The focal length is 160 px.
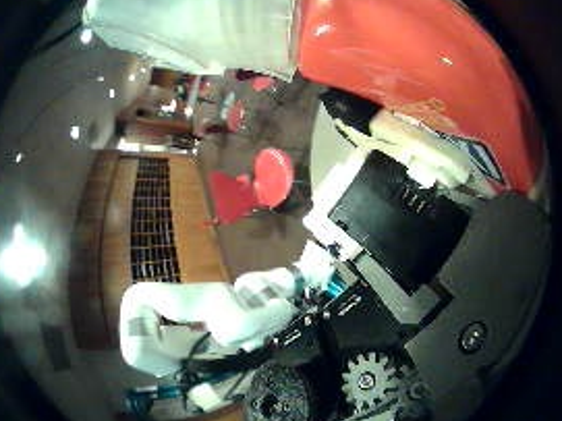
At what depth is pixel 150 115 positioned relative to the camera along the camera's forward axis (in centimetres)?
362.7

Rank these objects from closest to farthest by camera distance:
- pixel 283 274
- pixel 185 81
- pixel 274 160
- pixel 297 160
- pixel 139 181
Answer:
pixel 283 274 → pixel 274 160 → pixel 297 160 → pixel 139 181 → pixel 185 81

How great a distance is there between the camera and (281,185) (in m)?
1.10

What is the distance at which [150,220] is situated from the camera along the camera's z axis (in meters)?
2.48

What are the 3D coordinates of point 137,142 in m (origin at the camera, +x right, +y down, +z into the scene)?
(-4.077, -2.017, 3.192)

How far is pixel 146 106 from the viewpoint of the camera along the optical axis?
3.42 meters

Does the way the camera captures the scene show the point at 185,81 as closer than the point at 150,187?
No

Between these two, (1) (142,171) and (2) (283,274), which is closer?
(2) (283,274)

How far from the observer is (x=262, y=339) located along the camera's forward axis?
27.6 centimetres

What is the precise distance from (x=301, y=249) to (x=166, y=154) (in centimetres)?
437.7

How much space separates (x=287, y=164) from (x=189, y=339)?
40.25 inches

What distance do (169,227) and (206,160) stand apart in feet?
5.73

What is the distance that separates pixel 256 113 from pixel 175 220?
2.55 m

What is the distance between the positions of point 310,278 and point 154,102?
21.278 feet

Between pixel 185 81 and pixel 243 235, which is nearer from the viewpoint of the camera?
pixel 243 235

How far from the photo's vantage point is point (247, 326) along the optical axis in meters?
0.24

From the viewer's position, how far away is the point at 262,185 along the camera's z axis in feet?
4.12

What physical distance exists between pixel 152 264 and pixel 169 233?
0.69m

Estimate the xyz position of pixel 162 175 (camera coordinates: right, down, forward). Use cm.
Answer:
(-284.8, -87.2, 314.8)

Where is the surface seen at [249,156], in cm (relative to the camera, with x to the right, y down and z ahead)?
(-41.0, -72.8, 202.6)

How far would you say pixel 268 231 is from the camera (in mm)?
1835

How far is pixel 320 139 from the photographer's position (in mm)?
482

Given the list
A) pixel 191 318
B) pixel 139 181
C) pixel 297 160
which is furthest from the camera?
pixel 139 181
